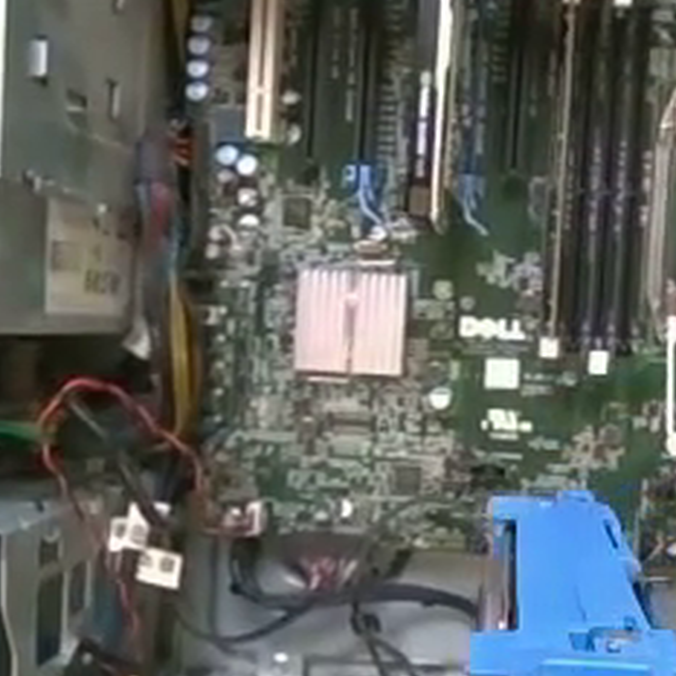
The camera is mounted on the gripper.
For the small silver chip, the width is 44 millimetres.
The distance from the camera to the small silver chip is 461 millimetres.
